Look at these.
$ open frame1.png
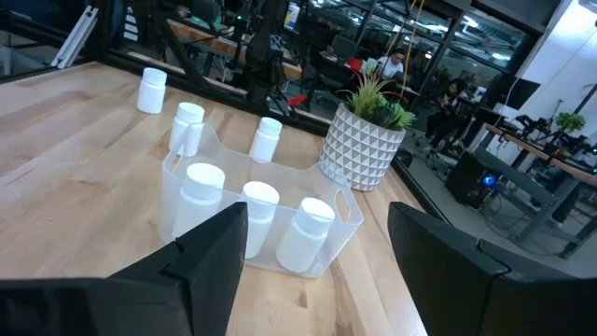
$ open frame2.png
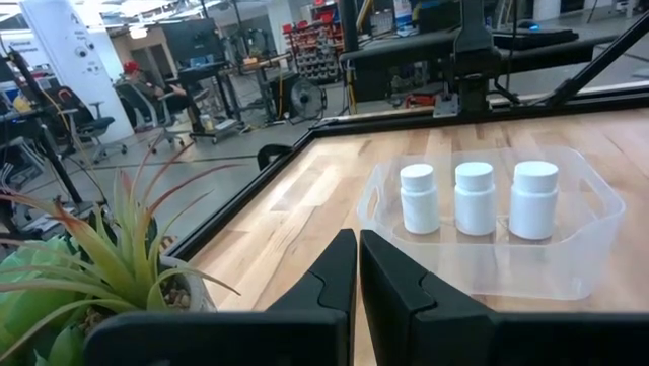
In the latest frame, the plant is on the left.
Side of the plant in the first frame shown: right.
